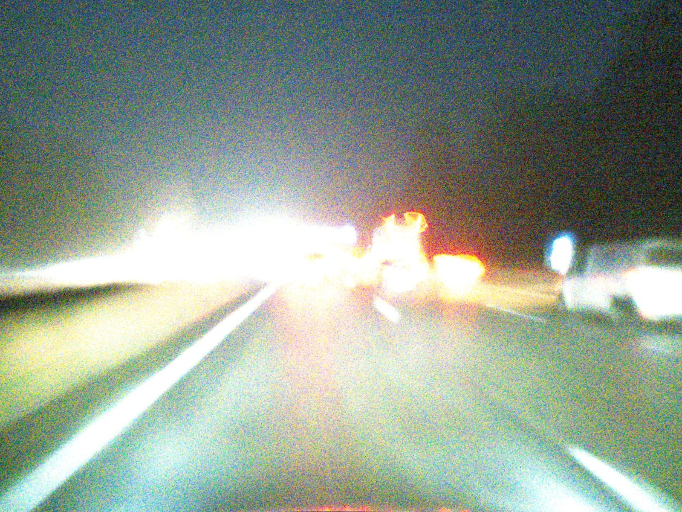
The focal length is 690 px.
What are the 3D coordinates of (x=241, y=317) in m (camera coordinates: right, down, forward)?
(-2.42, 1.43, 16.70)

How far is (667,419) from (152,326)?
8.43m

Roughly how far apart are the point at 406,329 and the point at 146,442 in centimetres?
923

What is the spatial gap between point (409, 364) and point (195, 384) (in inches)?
121

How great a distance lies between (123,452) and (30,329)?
8.23 ft

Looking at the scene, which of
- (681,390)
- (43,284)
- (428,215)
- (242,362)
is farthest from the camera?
(428,215)

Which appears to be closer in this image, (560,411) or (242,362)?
(560,411)

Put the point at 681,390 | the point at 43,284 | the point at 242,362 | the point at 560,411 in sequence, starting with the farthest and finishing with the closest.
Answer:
the point at 43,284 > the point at 242,362 > the point at 681,390 > the point at 560,411

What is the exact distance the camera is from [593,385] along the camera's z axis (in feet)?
27.7

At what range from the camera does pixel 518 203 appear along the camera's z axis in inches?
1611

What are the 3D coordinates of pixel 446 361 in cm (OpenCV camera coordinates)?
(153, 147, 1006)

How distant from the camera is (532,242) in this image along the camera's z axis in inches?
1607

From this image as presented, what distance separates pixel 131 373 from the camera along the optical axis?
8.62 m

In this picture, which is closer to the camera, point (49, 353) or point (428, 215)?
point (49, 353)

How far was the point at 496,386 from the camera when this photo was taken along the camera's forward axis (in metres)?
7.93

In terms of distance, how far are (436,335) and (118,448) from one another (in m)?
9.17

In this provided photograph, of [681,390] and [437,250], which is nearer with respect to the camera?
[681,390]

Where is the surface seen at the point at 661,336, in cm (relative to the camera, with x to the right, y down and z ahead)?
(636, 151, 1378)

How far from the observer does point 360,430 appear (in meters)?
6.22

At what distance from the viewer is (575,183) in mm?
39954

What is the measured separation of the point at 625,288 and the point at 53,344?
1227cm

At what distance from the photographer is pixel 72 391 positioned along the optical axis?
7641 mm

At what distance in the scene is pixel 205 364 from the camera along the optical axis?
9.71 metres
